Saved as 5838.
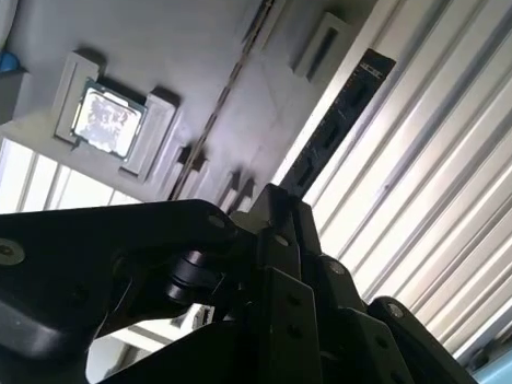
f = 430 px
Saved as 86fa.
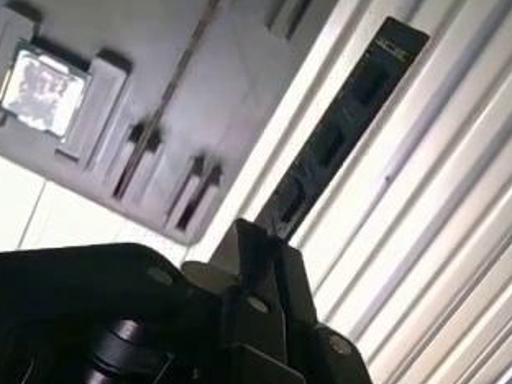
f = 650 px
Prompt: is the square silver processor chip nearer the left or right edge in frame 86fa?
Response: left

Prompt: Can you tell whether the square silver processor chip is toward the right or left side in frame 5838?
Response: left

